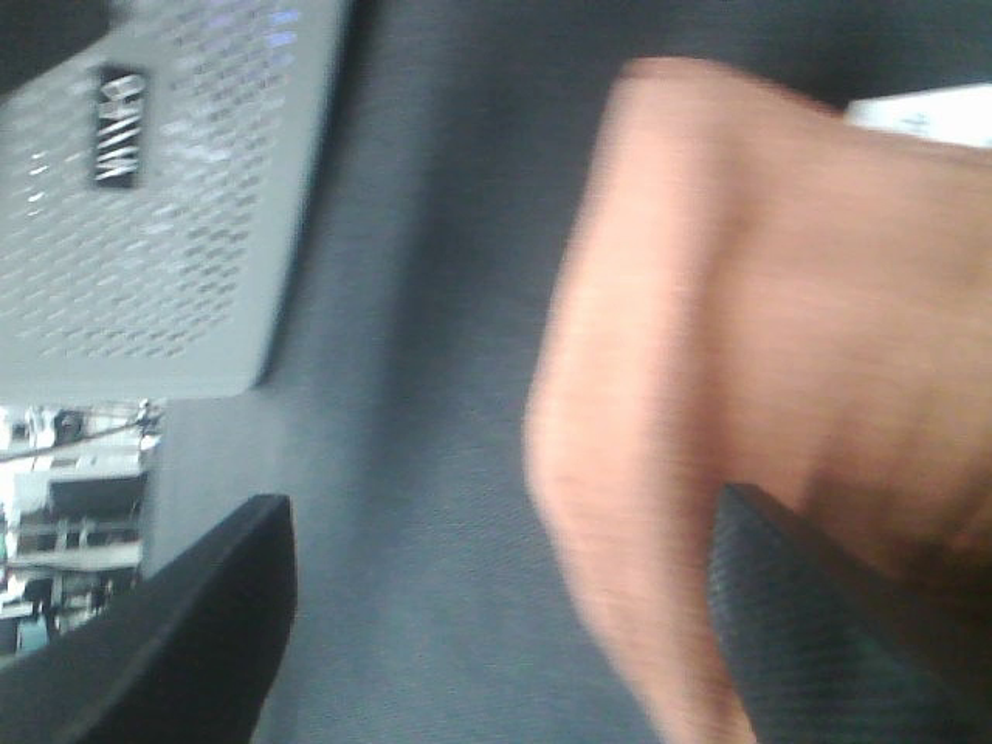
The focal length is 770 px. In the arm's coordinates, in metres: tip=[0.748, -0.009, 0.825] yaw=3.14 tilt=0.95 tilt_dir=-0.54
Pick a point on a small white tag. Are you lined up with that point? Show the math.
Small white tag: pixel (949, 115)
Where the gripper would land if lowered straight down: (751, 506)
Gap right in the picture ≈ 0.044 m
Gap up in the picture ≈ 0.072 m
Picture right, in the arm's axes = (cos(yaw), sin(yaw)) = (cos(3.14), sin(3.14)) = (-1.000, 0.002)
Picture up, in the arm's axes = (-sin(yaw), cos(yaw)) = (-0.002, -1.000)
Move = gap right × picture right + gap up × picture up = 0.044 × (-1.000, 0.002) + 0.072 × (-0.002, -1.000) = (-0.044, -0.072) m
Goal = tip + move = (0.748, -0.009) + (-0.044, -0.072) = (0.704, -0.081) m
Distance to move = √((-0.044)² + (-0.072)²) = 0.084 m
Lined up (within 0.02 m)? 0.084 ≥ 0.02, so no
